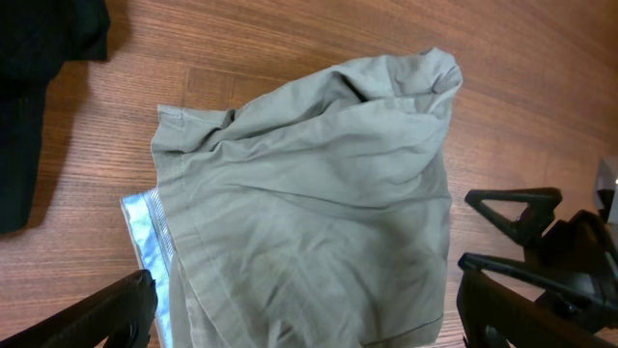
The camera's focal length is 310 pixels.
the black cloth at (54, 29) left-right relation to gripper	Left
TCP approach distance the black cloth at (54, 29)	0.14 m
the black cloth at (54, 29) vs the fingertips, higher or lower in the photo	Higher
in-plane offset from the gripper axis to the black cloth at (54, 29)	0.16 m to the left, 0.07 m up
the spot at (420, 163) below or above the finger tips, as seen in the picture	Above
